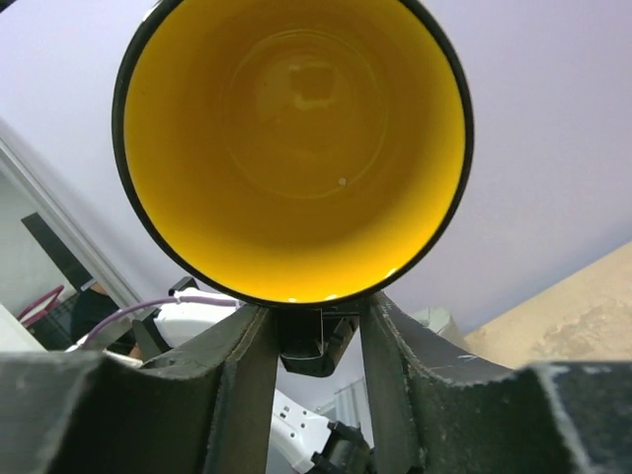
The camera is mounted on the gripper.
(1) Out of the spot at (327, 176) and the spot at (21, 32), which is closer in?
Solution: spot at (327, 176)
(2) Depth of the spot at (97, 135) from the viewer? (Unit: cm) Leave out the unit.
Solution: 67.9
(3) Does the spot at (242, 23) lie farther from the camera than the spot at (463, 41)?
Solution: No.
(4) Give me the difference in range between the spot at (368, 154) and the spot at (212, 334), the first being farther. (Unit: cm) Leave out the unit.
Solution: 4.7
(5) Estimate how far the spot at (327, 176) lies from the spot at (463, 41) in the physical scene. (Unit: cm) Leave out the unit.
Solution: 63.9
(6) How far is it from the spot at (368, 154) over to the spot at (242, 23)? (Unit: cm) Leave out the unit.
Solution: 5.8
